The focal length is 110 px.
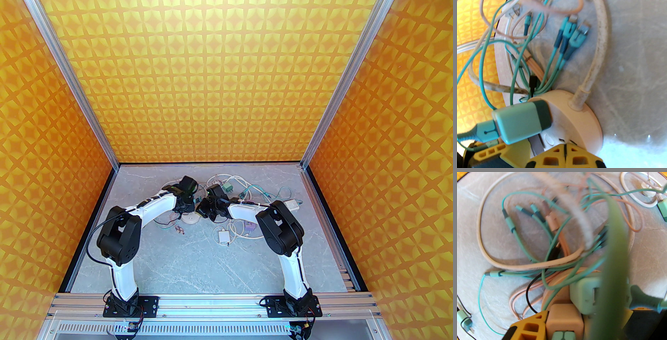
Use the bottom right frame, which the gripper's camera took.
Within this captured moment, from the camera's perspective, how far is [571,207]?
141 millimetres

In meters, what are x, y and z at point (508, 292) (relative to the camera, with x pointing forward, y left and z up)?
(0.148, 0.081, -0.049)

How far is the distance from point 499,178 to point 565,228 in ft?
0.55

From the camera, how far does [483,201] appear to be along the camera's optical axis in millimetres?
141

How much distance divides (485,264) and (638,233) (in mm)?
255

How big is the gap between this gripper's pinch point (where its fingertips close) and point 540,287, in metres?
0.06

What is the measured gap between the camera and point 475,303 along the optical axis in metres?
0.15

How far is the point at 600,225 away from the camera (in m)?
0.14

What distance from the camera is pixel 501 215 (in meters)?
0.14

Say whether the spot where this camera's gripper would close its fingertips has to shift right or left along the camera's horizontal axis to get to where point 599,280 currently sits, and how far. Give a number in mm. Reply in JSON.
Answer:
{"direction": "right", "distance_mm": 29}

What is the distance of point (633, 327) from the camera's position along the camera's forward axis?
0.07 meters

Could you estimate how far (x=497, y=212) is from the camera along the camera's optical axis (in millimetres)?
144

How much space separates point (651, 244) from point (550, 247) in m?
0.17

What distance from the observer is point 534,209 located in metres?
0.13

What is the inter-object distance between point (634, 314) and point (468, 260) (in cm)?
25.8

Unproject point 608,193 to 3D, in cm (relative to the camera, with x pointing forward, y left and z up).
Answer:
(13.8, -7.4, 10.6)

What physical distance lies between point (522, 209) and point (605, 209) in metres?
0.12

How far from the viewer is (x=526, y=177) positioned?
0.14m

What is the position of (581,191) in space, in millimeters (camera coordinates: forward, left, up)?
(140, -29, 104)

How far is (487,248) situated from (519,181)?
128 millimetres

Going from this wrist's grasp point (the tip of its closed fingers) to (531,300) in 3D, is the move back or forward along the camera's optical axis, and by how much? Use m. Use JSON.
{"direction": "forward", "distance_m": 0.055}

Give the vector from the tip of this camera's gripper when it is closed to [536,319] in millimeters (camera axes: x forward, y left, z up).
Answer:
(-19, 14, 1)
